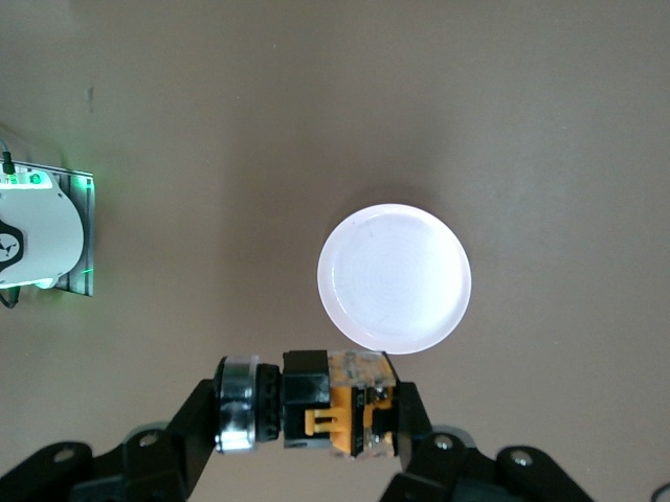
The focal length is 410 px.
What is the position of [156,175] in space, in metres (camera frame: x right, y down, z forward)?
(-0.258, -0.111, 0.575)

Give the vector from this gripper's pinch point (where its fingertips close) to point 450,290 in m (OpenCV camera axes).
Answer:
(0.146, -0.015, 0.320)

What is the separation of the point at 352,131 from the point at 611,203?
29.9 centimetres

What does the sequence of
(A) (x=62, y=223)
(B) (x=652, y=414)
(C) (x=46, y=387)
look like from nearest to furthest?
(B) (x=652, y=414) < (A) (x=62, y=223) < (C) (x=46, y=387)

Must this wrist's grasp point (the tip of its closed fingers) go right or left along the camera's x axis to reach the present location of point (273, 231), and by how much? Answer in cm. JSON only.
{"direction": "left", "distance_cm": 7.4}

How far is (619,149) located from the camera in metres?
0.421

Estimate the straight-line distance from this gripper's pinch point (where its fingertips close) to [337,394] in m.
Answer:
0.027

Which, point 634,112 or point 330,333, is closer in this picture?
point 634,112

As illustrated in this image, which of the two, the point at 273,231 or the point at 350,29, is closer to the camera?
the point at 350,29

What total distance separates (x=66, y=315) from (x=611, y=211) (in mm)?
793

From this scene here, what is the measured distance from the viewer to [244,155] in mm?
535

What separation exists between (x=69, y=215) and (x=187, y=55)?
300mm

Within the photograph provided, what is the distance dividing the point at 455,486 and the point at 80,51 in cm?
71.5

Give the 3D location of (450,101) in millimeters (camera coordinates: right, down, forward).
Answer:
(128, -171, 458)

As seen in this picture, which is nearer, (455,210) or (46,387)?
(455,210)

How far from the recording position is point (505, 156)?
451 mm

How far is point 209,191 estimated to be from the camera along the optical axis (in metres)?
0.557

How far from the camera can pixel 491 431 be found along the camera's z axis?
503 mm

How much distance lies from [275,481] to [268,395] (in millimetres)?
548

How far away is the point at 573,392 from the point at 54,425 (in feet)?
2.706

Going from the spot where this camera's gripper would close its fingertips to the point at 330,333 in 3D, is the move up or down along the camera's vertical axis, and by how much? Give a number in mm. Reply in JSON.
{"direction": "down", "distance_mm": 48}

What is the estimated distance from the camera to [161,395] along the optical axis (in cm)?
63.5

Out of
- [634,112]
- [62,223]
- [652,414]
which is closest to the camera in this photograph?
[634,112]

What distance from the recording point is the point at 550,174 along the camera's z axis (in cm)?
44.2

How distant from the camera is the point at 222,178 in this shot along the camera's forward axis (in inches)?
21.59

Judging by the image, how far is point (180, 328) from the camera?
23.81 inches

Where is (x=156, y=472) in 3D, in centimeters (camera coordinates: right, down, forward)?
(-4.5, 5.4, 9.9)
